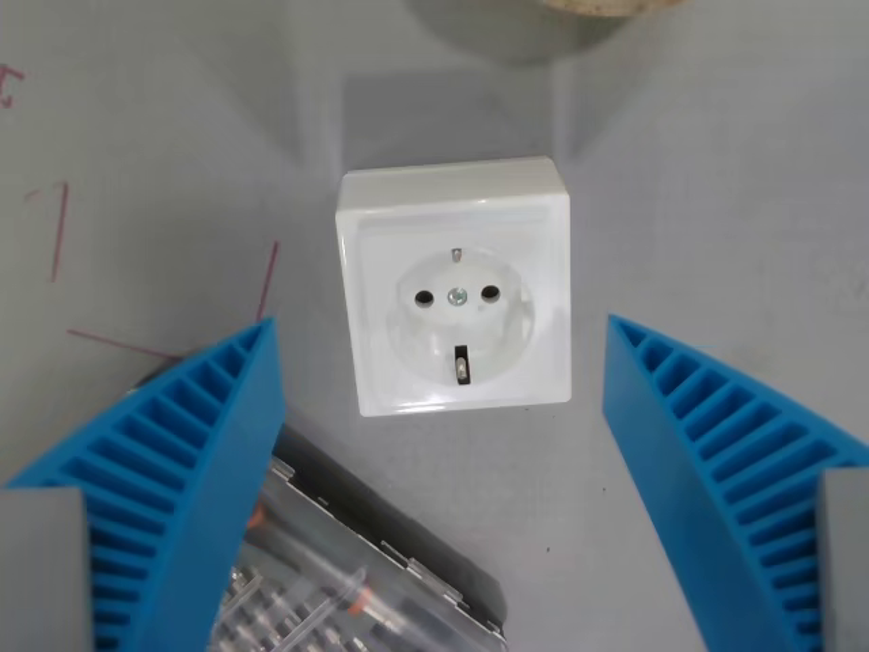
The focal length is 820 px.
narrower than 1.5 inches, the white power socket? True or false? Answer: false
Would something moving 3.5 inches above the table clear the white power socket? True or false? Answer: true
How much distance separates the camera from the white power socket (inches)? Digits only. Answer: 9.1
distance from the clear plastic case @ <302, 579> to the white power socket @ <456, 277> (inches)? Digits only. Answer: 5.2
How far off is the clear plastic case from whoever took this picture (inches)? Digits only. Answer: 11.5
